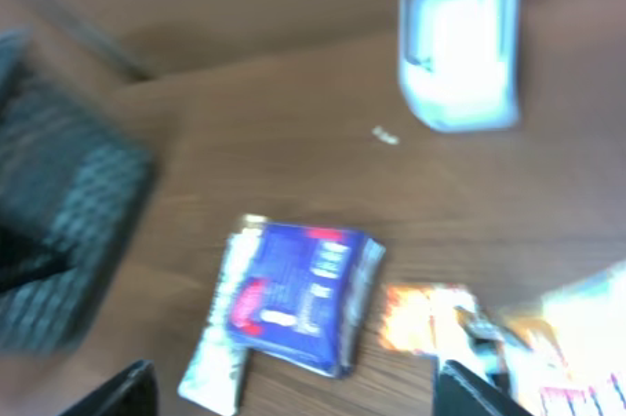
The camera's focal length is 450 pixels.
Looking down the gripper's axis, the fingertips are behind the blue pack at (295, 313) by 257 millimeters.
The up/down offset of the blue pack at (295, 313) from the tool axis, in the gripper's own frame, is 170 millimeters down.
